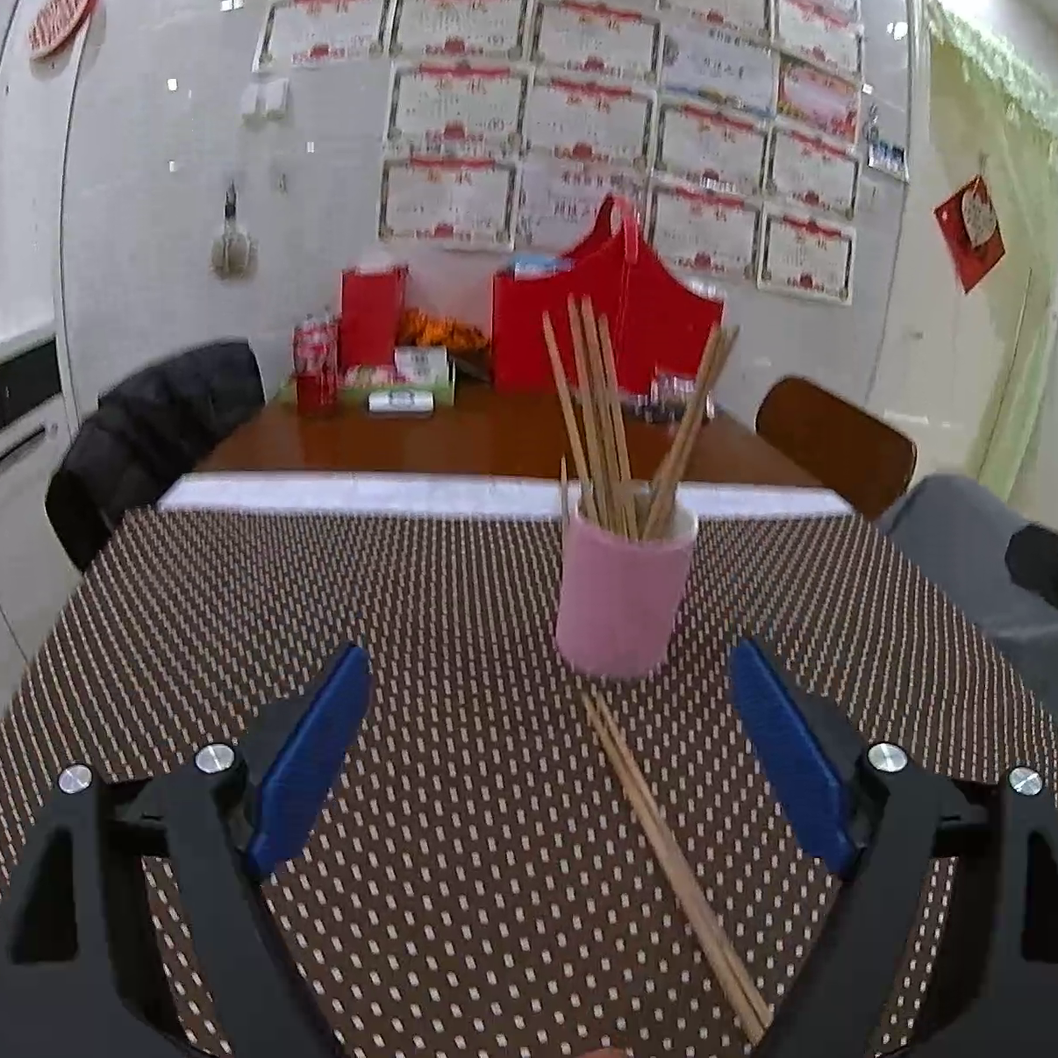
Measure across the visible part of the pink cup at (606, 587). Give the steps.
True size ~ 7.8 cm
Endpoints: (561, 583), (683, 595)
Size in pixels = sqrt((683 - 561)**2 + (595 - 583)**2) = 123 px
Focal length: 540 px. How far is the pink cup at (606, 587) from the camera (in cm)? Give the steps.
Distance = focal length * true size / size in pixels = 540 * 7.8 / 123 = 34.2 cm
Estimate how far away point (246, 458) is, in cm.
59.1
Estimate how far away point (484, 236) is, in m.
0.976
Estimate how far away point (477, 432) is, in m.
0.736
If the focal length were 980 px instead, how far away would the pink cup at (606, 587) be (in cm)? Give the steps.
Distance = focal length * true size / size in pixels = 980 * 7.8 / 123 = 62.1 cm
